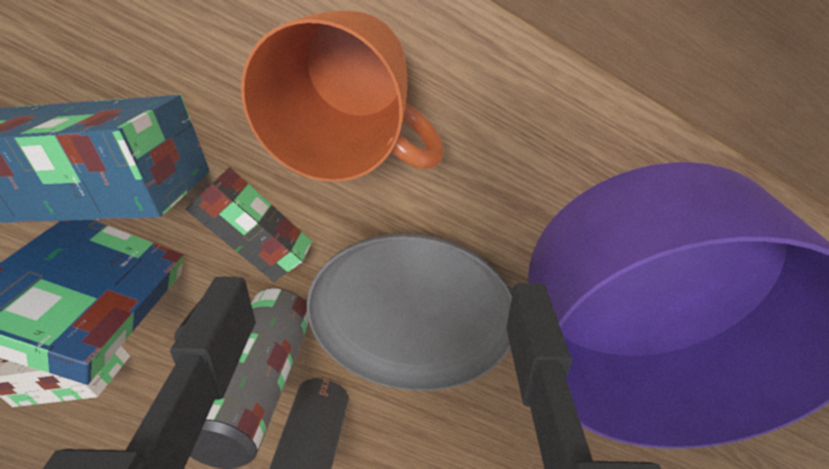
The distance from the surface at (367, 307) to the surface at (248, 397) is 12.0 centimetres.
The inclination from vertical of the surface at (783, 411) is 0°.
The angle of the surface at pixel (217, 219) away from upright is 90°.
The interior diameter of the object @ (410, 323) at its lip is 16.8 centimetres.
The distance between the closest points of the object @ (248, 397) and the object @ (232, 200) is 2.8 centimetres.
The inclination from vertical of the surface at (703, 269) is 90°.
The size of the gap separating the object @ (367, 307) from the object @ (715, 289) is 1.2 centimetres.
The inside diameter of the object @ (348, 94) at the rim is 7.3 centimetres.
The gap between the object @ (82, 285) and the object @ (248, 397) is 6.5 centimetres.
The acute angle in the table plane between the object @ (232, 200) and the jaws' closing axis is 49°.
